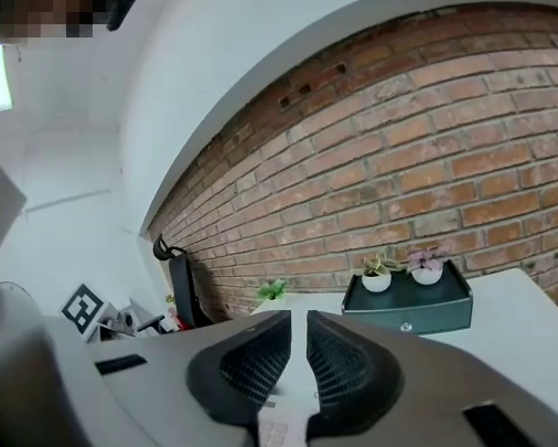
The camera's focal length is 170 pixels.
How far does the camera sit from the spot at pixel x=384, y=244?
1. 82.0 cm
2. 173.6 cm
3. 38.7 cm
3. 38.7 cm

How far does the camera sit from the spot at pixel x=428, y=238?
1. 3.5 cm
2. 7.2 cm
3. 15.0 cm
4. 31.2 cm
4. 31.2 cm

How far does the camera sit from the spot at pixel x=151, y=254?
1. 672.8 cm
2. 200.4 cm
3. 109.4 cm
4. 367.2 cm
2. 200.4 cm

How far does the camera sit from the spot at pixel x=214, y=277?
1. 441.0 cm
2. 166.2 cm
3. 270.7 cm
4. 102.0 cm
4. 102.0 cm

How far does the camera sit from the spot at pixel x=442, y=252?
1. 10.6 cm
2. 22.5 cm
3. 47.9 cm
2. 22.5 cm

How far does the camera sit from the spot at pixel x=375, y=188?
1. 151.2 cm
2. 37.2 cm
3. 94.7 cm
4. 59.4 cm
2. 37.2 cm

